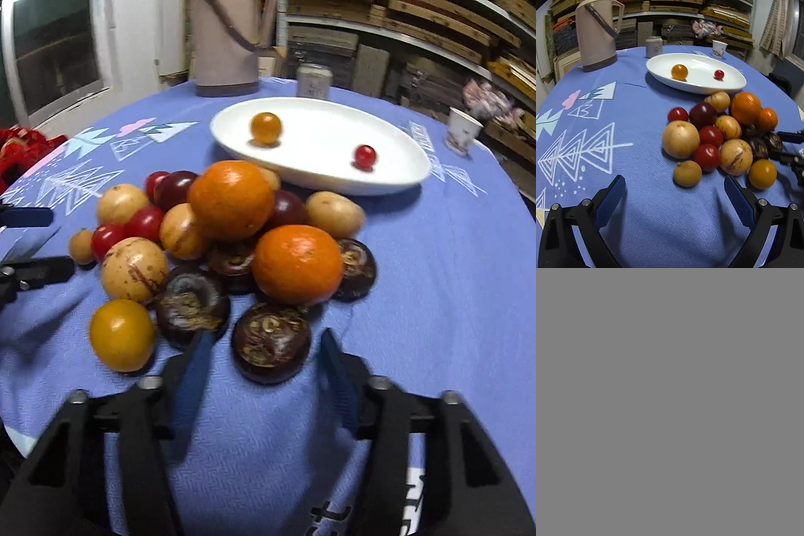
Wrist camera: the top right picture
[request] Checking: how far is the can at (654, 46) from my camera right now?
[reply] 36.4 cm
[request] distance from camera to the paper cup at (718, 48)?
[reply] 45.3 cm
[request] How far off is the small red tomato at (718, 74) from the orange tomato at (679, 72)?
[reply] 11.3 cm
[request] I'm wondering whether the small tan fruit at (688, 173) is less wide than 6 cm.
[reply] yep
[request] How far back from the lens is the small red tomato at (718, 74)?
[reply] 28.1 cm
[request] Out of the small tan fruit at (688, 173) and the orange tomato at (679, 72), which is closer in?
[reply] the small tan fruit
